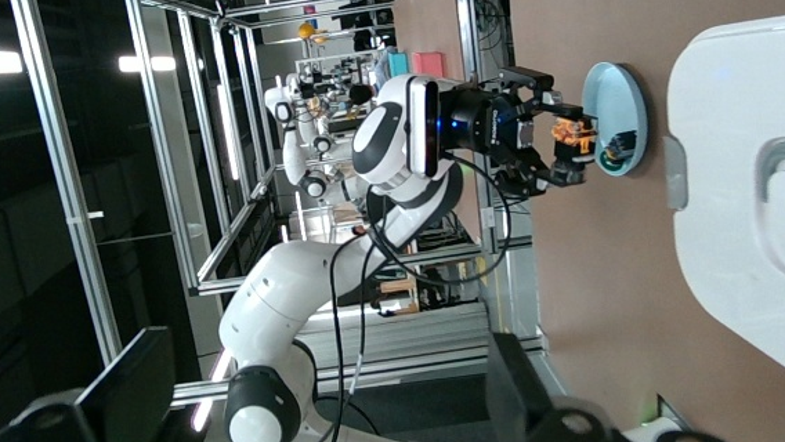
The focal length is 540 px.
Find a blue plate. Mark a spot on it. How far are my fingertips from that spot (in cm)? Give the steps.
Where the fingertips would meet: pixel (334, 343), depth ≈ 16.4 cm
Blue plate: pixel (610, 100), depth ≈ 85.0 cm
Forward = object depth - fingertip depth = 85.0 - 16.4 = 68.6 cm
Right of the fingertips ≈ 39.4 cm
Down from the fingertips ≈ -13.7 cm
Straight-line distance = √(forward² + right² + down²) = √(68.6² + 39.4² + (-13.7)²) = 80.3 cm
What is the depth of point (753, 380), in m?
0.619
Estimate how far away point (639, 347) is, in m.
0.890
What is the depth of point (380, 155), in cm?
59.3
